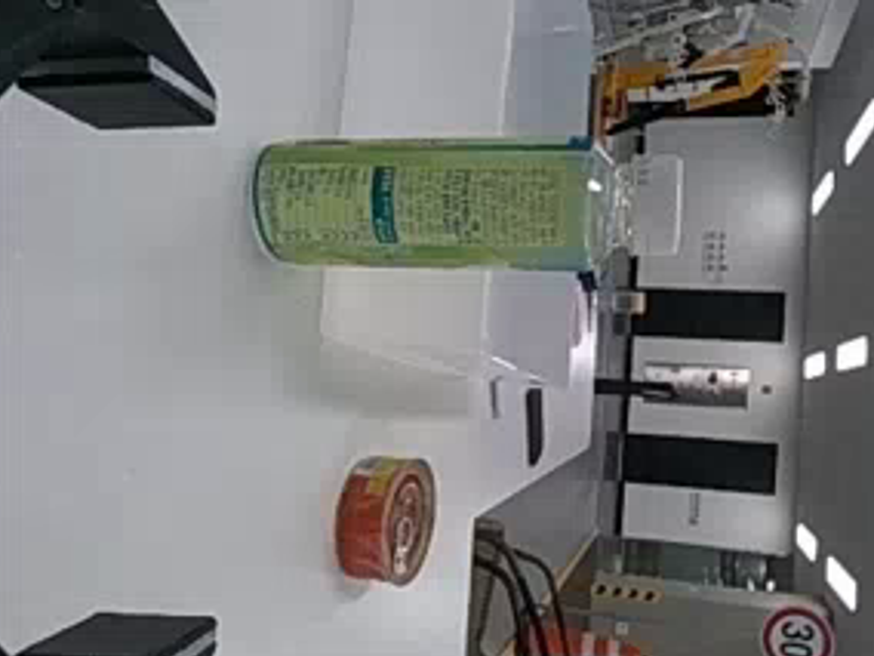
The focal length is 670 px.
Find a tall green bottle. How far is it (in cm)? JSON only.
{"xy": [426, 201], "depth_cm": 25.6}
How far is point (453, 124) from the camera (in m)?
0.377
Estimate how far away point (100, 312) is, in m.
0.208
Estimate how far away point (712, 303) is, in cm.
647.1
